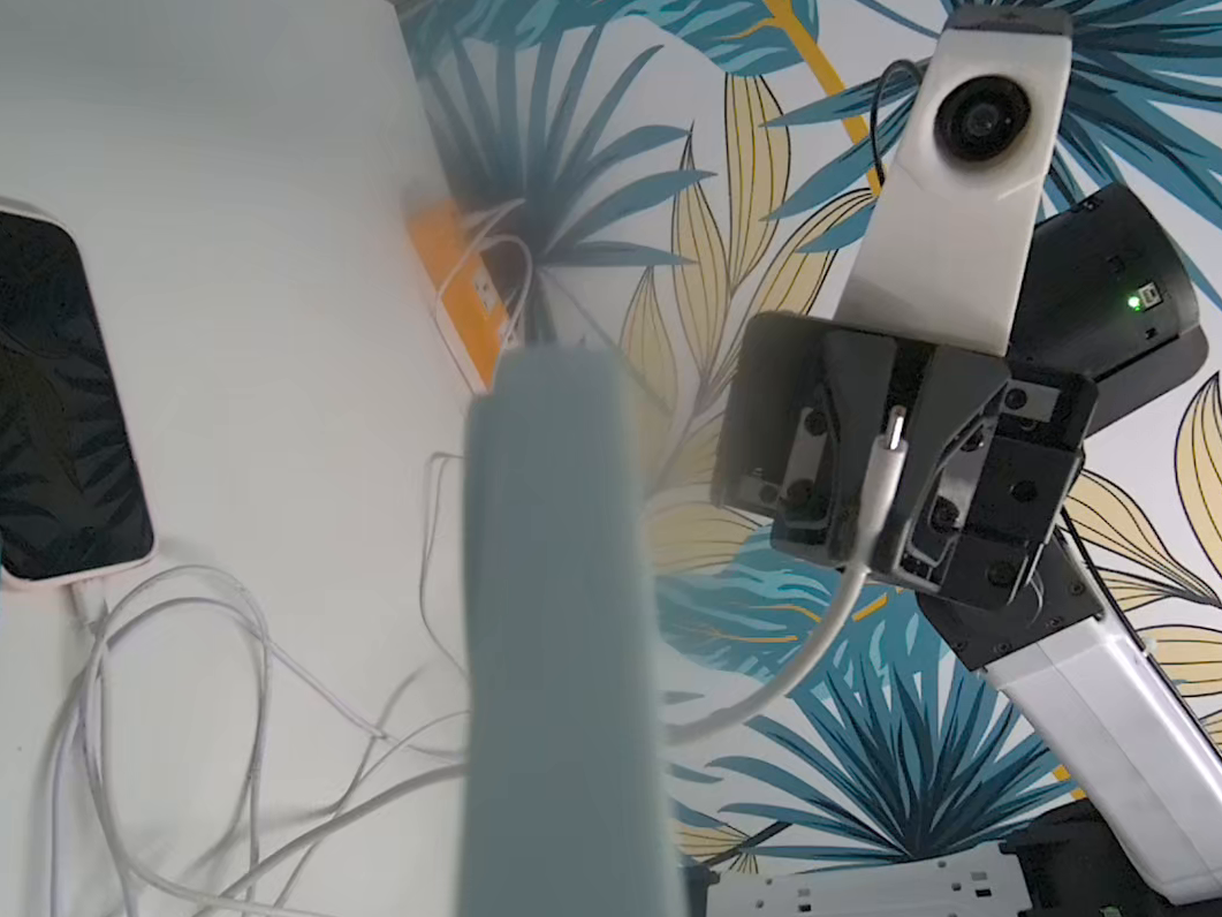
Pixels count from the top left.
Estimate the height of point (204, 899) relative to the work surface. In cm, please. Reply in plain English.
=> Relative to the work surface, the height of point (204, 899) is 0.0 cm.
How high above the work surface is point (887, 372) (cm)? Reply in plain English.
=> Relative to the work surface, the height of point (887, 372) is 32.3 cm.
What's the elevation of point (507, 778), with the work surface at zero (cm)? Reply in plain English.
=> Relative to the work surface, the height of point (507, 778) is 28.4 cm.
